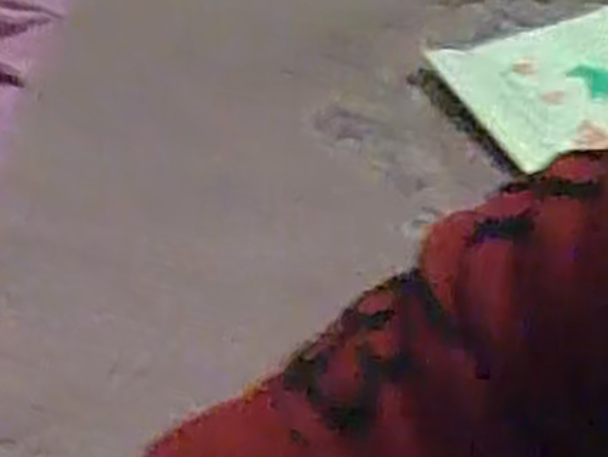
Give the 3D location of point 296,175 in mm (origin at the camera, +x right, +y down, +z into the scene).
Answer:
(-5, -32, 662)

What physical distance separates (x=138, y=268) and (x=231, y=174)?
0.093 meters

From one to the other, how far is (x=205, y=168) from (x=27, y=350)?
0.168m

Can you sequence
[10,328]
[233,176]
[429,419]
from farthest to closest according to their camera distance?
[233,176], [10,328], [429,419]

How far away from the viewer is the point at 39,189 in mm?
608

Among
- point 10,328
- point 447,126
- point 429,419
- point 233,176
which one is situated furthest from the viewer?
point 447,126

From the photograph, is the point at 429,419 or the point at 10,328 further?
the point at 10,328

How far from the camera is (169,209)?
61.8 centimetres

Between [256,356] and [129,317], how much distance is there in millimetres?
70

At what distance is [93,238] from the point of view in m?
0.594

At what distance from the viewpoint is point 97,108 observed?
26.34 inches

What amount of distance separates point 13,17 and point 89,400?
0.305 metres

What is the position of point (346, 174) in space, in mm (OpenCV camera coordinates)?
(26, -33, 671)

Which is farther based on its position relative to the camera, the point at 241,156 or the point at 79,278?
the point at 241,156

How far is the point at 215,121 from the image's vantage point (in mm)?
674

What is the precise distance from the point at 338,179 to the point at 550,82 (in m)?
0.189

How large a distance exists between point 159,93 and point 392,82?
0.158 m

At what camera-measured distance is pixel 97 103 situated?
2.204 ft

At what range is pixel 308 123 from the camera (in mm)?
690

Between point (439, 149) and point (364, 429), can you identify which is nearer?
point (364, 429)

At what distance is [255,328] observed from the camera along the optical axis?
22.92 inches

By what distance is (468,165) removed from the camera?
0.701 m

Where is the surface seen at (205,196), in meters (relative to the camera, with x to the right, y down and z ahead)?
(-0.058, -0.018, 0.633)
